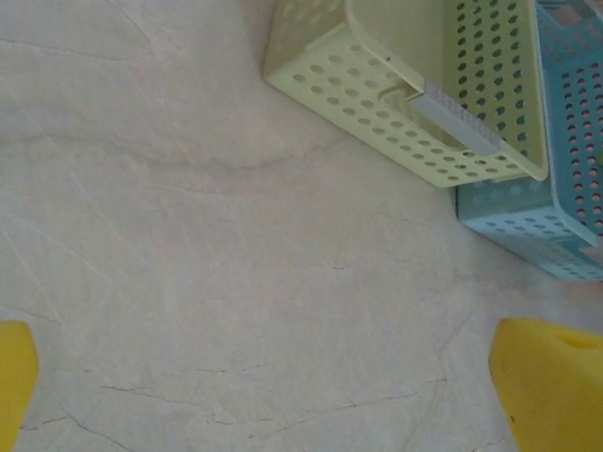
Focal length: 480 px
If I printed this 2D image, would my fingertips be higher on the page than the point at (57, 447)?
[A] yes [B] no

A

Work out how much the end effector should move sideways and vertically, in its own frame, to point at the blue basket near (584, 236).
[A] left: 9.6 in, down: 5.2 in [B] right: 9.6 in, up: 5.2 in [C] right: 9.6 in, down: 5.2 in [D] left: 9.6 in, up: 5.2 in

C

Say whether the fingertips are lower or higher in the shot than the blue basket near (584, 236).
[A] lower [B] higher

A

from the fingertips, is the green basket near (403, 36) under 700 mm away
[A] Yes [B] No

A

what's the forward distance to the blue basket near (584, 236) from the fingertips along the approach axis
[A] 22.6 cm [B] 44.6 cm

A

